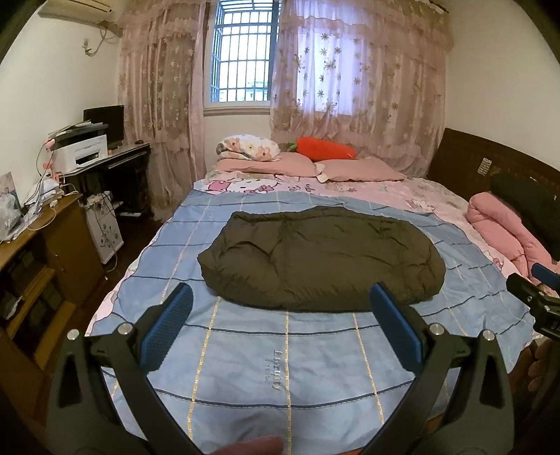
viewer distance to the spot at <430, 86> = 1.330 m
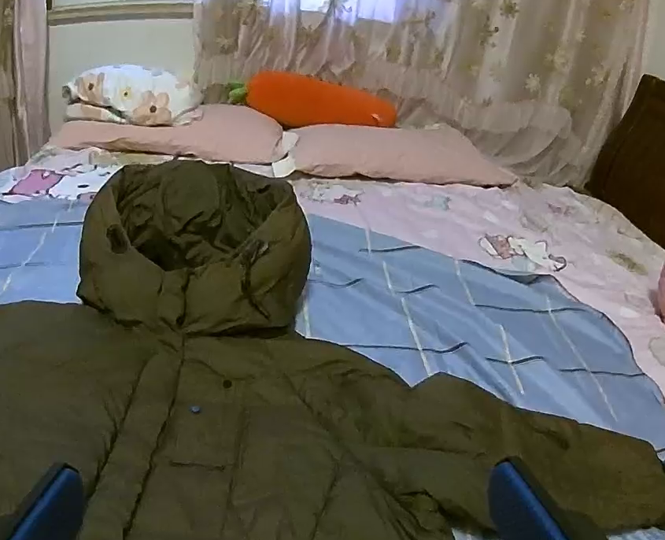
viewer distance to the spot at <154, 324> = 0.557 m
